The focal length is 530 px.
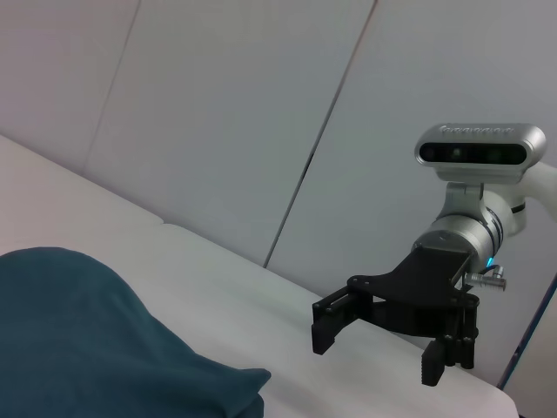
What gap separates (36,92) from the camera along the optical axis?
100.6cm

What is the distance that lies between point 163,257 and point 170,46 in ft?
1.29

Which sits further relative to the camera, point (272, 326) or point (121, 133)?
point (121, 133)

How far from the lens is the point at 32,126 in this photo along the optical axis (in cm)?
101.4

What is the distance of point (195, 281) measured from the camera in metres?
0.70

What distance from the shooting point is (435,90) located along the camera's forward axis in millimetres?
803

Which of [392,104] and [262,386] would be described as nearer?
[262,386]

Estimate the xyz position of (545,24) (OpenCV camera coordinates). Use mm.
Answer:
(383, -265, 753)

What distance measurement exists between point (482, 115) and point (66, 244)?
60.3 centimetres

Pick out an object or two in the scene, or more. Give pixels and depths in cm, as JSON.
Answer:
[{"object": "shirt", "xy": [88, 340], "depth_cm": 44.8}]

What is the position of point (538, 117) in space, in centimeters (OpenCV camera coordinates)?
(38.0, -13.6, 76.8)

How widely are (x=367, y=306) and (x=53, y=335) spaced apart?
25.5 cm

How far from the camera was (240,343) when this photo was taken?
579 millimetres

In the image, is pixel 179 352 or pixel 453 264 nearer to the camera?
pixel 453 264

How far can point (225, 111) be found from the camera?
903mm

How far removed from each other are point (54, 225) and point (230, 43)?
16.47 inches

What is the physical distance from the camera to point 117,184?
97.4 cm

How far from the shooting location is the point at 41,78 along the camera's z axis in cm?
100.1
